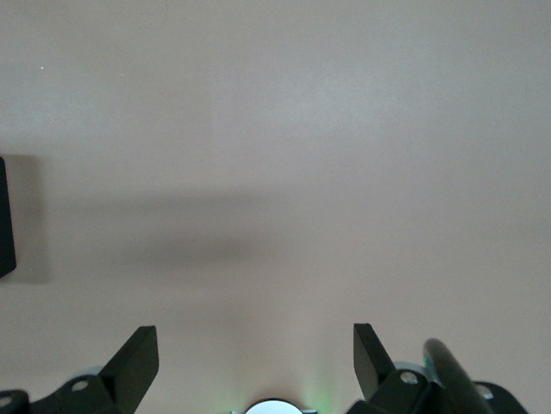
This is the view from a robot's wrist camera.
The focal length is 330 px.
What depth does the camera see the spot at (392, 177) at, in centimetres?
Close to 60.5 centimetres.
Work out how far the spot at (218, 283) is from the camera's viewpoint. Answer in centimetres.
Approximately 64.9 centimetres.
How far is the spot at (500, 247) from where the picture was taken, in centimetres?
Close to 63.0 centimetres.
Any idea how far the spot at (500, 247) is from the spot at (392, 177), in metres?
It's about 0.254 metres.
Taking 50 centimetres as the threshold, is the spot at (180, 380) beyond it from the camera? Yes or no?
yes
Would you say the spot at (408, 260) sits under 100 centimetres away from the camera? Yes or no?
yes
